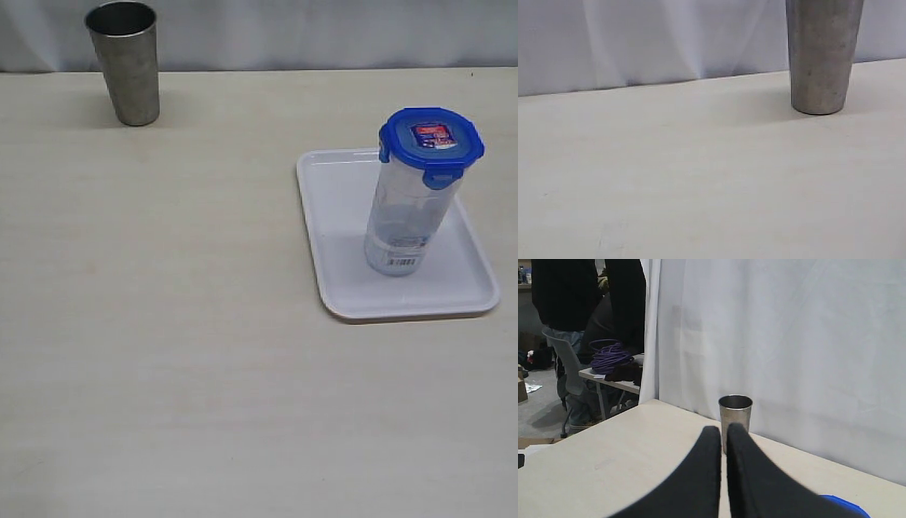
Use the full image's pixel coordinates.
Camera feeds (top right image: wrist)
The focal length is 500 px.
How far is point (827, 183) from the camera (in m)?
0.452
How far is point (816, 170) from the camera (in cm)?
47.1
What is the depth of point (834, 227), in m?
0.398
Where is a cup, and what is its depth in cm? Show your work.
Location: (827, 38)
Opposite edges: (787, 41), (856, 41)
Size in pixels = 856 - 787 = 69 px
Actual size ~ 7.1 cm
Distance from the camera = focal length * actual size / size in pixels = 500 * 7.1 / 69 = 51.4 cm
